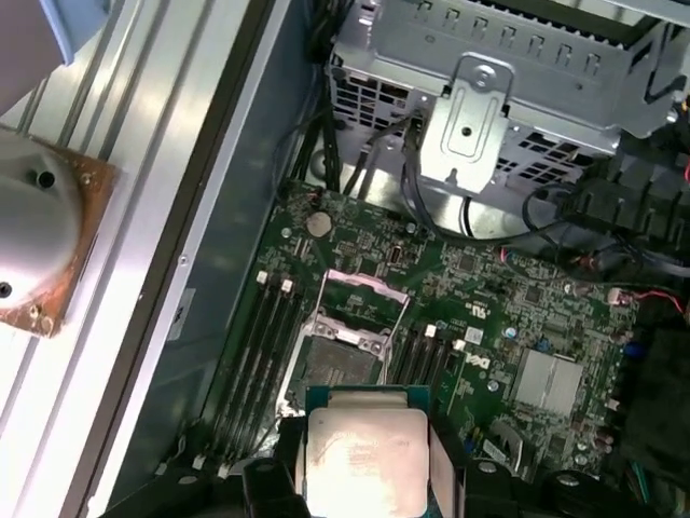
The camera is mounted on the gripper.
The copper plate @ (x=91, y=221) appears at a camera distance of 363 millimetres.
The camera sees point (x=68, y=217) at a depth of 346 millimetres.
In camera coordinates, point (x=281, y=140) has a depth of 313 millimetres.
